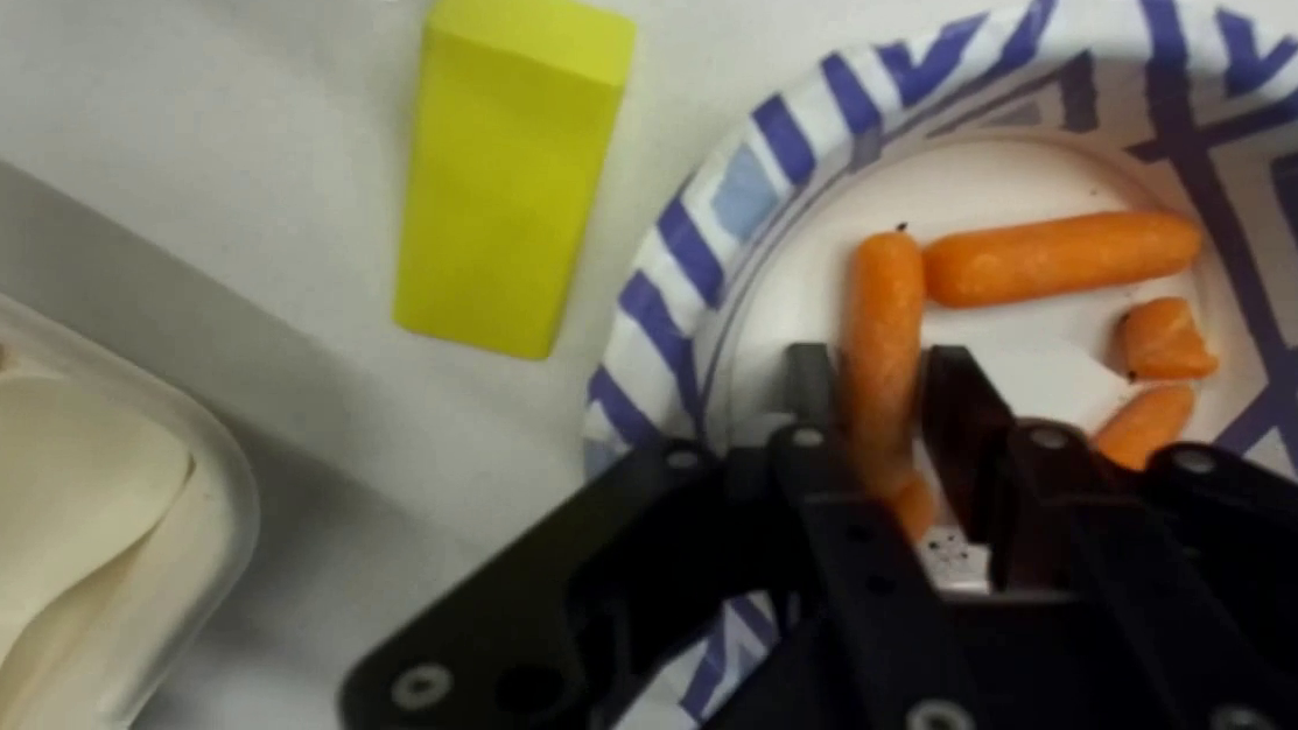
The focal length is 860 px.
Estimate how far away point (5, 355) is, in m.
0.139
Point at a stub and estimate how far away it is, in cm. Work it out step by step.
Pixel: (1167, 341)
Edges: (1139, 305), (1179, 380)
Size in the image = √((1179 − 1139)² + (380 − 305)²) = 85 px
Physical size ≈ 1.7 cm
Distance from the camera = focal length × physical size ÷ size in the image = 860 × 1.7 ÷ 85 = 17.2 cm
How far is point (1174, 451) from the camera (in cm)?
12.2
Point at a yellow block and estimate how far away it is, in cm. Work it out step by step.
Pixel: (512, 170)
Edges: (412, 141), (596, 191)
Size in the image = √((596 − 412)² + (191 − 141)²) = 191 px
Physical size ≈ 3.0 cm
Distance from the camera = focal length × physical size ÷ size in the image = 860 × 3.0 ÷ 191 = 13.5 cm
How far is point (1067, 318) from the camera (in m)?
0.170
